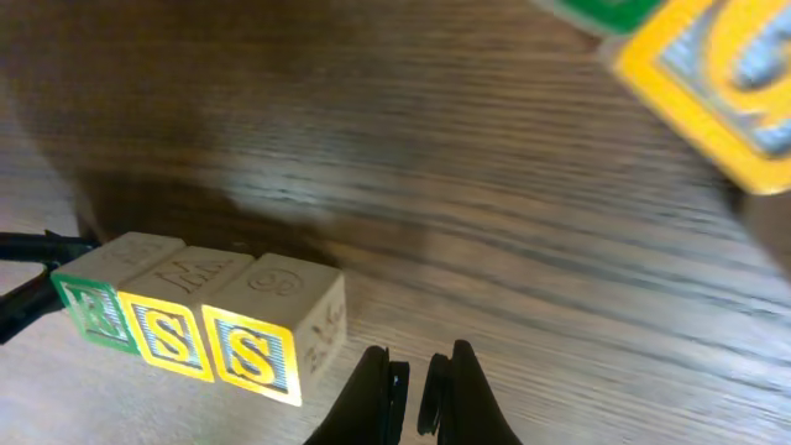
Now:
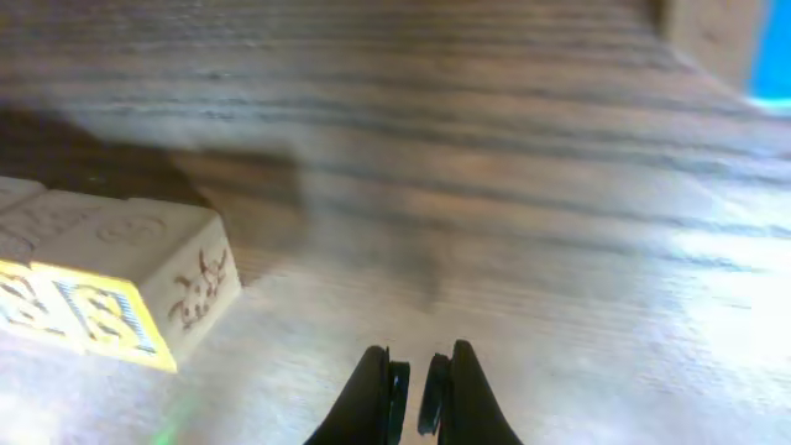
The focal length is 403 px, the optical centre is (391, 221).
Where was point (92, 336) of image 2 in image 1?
[230, 371]
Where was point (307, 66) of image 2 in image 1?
[451, 194]
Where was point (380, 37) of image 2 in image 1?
[515, 185]
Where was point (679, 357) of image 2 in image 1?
out of view
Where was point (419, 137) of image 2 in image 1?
[530, 256]
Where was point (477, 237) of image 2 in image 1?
[562, 336]
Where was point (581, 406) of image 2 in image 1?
out of view
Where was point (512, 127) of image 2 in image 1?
[607, 261]
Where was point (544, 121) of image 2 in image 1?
[633, 261]
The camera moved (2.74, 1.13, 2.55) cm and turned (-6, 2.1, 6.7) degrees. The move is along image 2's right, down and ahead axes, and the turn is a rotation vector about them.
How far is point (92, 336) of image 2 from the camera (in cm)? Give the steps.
In image 1: (230, 371)
Lens distortion: small
With the camera's turn undone = (230, 371) rotated by (6, -2.1, -6.7) degrees = (235, 344)
Parallax in x = 235 − 92 = 143 px
Pixels from centre = 235 − 391 = -156 px
Depth = (focal length × move right − pixels from centre × move ahead) / parallax = (403 × 2.74 − (-156) × 2.55) / 143 = (1104.22 − (-397.8)) / 143 = 1502.02 / 143 = 10.5 cm
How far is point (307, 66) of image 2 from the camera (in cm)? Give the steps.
In image 1: (451, 194)
Lens distortion: small
With the camera's turn undone = (451, 194) rotated by (6, -2.1, -6.7) degrees = (431, 145)
Parallax in x = 431 − 307 = 124 px
Pixels from centre = 431 − 391 = 40 px
Depth = (focal length × move right − pixels from centre × move ahead) / parallax = (403 × 2.74 − 40 × 2.55) / 124 = (1104.22 − 102) / 124 = 1002.22 / 124 = 8.1 cm
